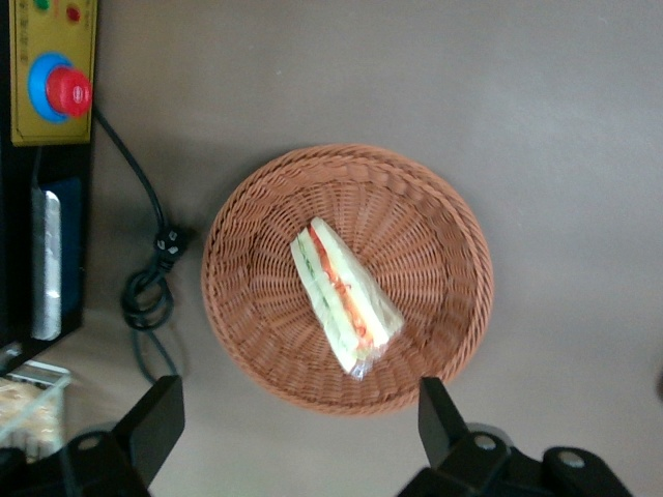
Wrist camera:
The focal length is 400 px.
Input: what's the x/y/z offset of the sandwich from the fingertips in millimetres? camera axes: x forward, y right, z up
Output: (193, 35, -7)
